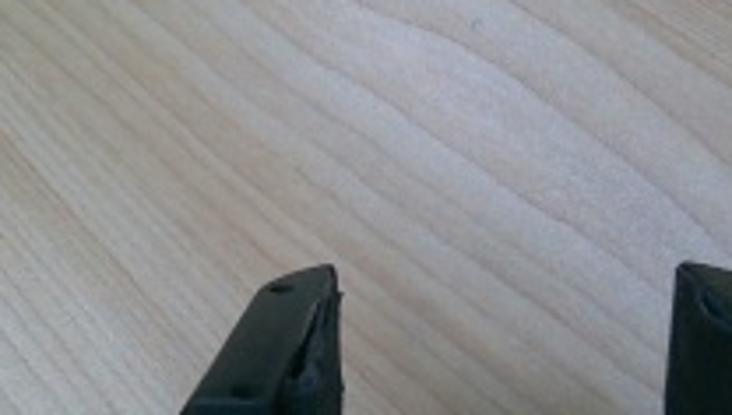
Operator: How far away from the viewer does the spot at (730, 216) sit?
Options: 21 cm | 13 cm
Robot: 13 cm
Operator: distance from camera to the spot at (610, 75)?
Options: 9 cm | 25 cm | 15 cm | 42 cm
Robot: 15 cm
Operator: The spot at (487, 388) vs the spot at (177, 149), which is nearer the lens?
Options: the spot at (177, 149) | the spot at (487, 388)
Robot: the spot at (487, 388)
Operator: what depth is the spot at (297, 205) at
Options: 15 cm | 1 cm | 3 cm | 7 cm
Robot: 15 cm
Operator: i need the depth for the spot at (374, 149)
Options: 3 cm | 31 cm | 7 cm | 15 cm
Robot: 15 cm
